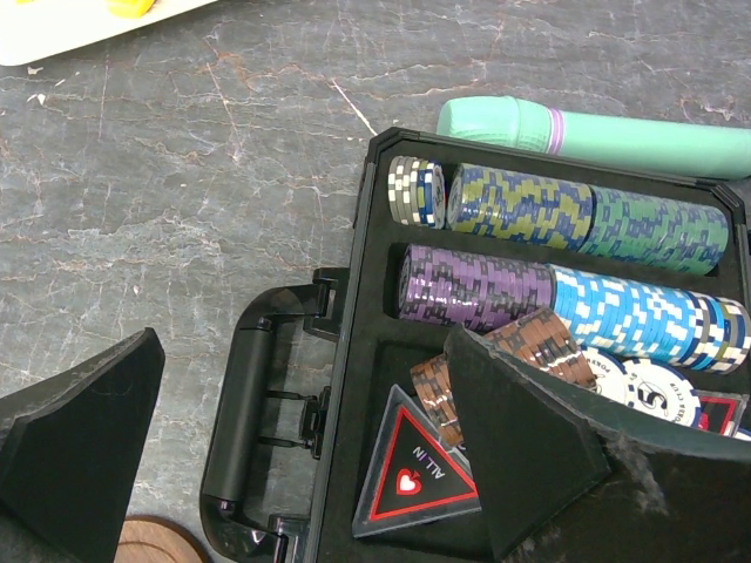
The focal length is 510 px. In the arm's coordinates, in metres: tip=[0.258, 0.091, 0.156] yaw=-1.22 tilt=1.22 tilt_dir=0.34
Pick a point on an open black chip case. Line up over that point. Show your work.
Open black chip case: at (365, 352)
Spot straight below the gripper: (300, 394)
Offset right in the image ≈ 0.031 m
Offset up in the image ≈ 0.015 m
Image right, in the arm's axes = (cos(yaw), sin(yaw)) = (cos(-1.22), sin(-1.22)) = (0.344, -0.939)
Image up, in the arm's axes = (-sin(yaw), cos(yaw)) = (0.939, 0.344)
Move = offset right · image right + offset up · image up = 0.031 · (0.344, -0.939) + 0.015 · (0.939, 0.344) = (0.025, -0.024) m
New position = tip + move = (0.258, 0.091) + (0.025, -0.024) = (0.283, 0.067) m
Length of the move = √(0.025² + (-0.024)²) = 0.035 m
Lined up before the move (within 0.02 m)? 0.035 ≥ 0.02, so no
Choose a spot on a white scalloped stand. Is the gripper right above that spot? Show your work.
White scalloped stand: at (48, 35)
Spot straight below the gripper: (300, 394)
Offset right in the image ≈ -0.176 m
Offset up in the image ≈ 0.243 m
Image right, in the arm's axes = (cos(yaw), sin(yaw)) = (cos(-1.22), sin(-1.22)) = (0.344, -0.939)
Image up, in the arm's axes = (-sin(yaw), cos(yaw)) = (0.939, 0.344)
Move = offset right · image right + offset up · image up = -0.176 · (0.344, -0.939) + 0.243 · (0.939, 0.344) = (0.168, 0.249) m
New position = tip + move = (0.258, 0.091) + (0.168, 0.249) = (0.426, 0.340) m
Length of the move = √(0.168² + 0.249²) = 0.300 m
Lined up (within 0.02 m)? 0.300 ≥ 0.02, so no
